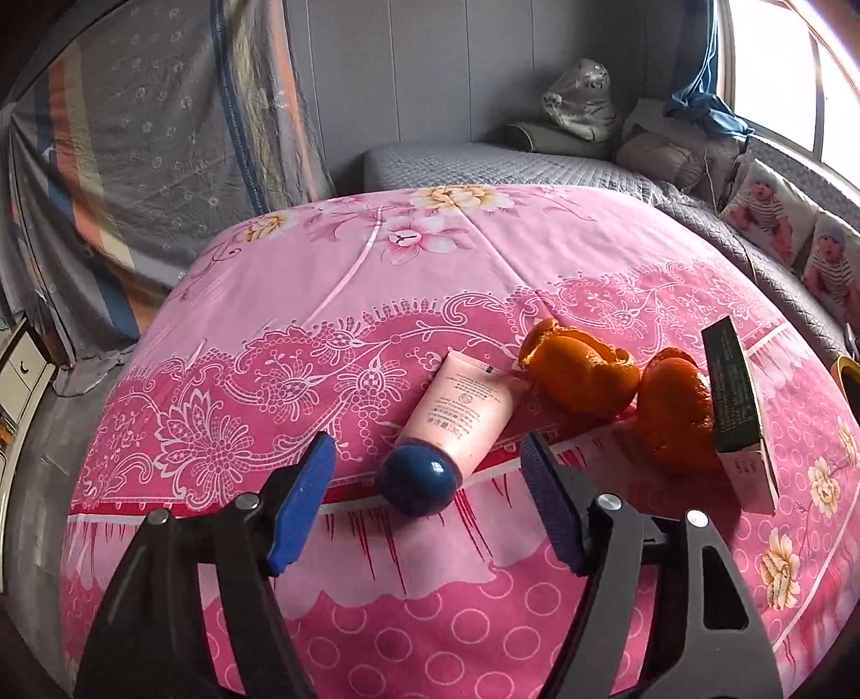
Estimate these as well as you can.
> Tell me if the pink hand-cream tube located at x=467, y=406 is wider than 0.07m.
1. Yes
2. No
2
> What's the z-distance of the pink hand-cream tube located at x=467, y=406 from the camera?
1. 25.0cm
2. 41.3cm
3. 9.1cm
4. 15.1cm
4
